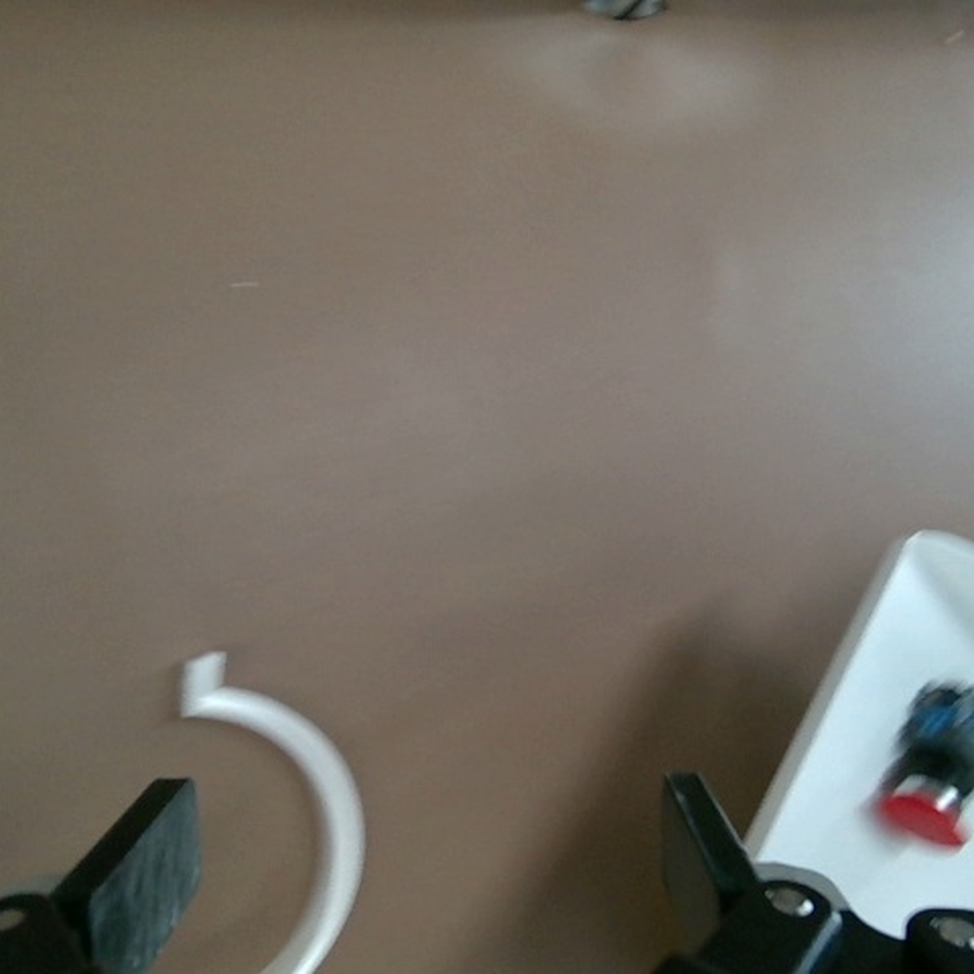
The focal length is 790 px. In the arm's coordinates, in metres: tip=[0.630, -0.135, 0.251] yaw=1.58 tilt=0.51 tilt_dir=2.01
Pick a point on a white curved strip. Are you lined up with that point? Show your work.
White curved strip: pixel (214, 701)
Going straight down, the gripper lands at: (230, 678)
Offset right in the image ≈ -0.010 m
Offset up in the image ≈ -0.009 m
Image right, in the arm's axes = (cos(yaw), sin(yaw)) = (cos(1.58), sin(1.58)) = (-0.009, 1.000)
Image up, in the arm's axes = (-sin(yaw), cos(yaw)) = (-1.000, -0.009)
Move = offset right · image right + offset up · image up = -0.010 · (-0.009, 1.000) + (-0.009) · (-1.000, -0.009) = (0.009, -0.010) m
Target = tip + move = (0.630, -0.135) + (0.009, -0.010) = (0.639, -0.145) m
Distance to move = √(0.009² + (-0.010)²) = 0.013 m
Lined up (within 0.02 m)? 0.013 < 0.02, so yes
